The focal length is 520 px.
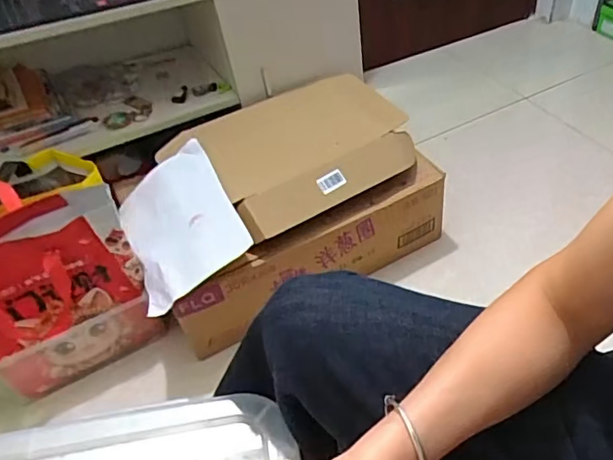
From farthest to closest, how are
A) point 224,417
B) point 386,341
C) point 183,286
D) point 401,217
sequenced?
point 401,217 → point 183,286 → point 224,417 → point 386,341

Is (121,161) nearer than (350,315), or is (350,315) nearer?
(350,315)

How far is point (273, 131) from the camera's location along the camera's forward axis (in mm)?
1017

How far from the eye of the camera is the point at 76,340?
38.43 inches

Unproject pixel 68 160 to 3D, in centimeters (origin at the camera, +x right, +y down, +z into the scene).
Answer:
(-39.2, -11.9, 100.3)

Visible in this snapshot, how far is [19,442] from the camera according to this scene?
22.23 inches

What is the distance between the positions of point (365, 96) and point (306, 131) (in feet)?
0.49

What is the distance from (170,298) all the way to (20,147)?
0.42m

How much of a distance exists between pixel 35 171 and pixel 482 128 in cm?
109.1

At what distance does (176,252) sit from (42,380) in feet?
1.04

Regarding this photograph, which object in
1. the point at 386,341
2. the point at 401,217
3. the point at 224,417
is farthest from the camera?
the point at 401,217

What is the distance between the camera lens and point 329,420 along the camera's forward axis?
17.49 inches

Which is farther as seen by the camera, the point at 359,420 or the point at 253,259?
the point at 253,259

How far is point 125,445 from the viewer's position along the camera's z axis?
558mm

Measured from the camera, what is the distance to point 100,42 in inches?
45.33

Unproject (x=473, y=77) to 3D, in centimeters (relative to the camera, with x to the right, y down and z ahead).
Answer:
(53.5, -48.8, 158.7)

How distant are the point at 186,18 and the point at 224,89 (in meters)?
0.14

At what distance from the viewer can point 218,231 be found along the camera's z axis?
90.5 cm

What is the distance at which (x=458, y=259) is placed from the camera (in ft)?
3.57

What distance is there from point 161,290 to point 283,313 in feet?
1.61

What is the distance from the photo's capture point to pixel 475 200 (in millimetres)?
1380

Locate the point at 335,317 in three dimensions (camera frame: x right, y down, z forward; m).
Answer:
(0.027, 0.072, 0.430)

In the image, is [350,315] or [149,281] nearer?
[350,315]
